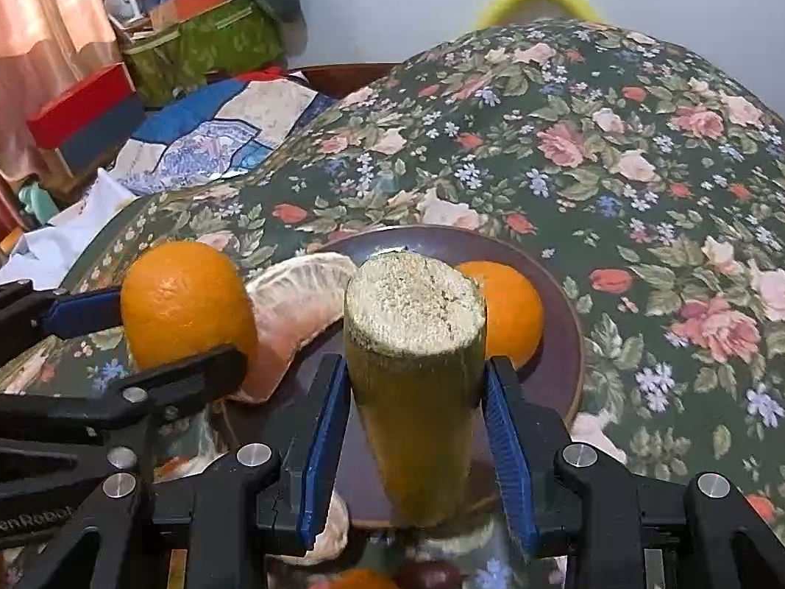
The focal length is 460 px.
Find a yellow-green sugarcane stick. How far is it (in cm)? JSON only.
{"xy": [418, 383], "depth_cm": 9.9}
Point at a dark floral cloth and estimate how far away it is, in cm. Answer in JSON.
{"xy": [683, 184], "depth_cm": 33.8}
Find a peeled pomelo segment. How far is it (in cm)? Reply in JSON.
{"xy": [300, 298], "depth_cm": 25.7}
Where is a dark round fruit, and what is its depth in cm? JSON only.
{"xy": [436, 579], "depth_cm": 15.0}
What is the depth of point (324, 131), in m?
0.557
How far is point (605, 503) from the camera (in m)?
0.062
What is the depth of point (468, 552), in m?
0.164
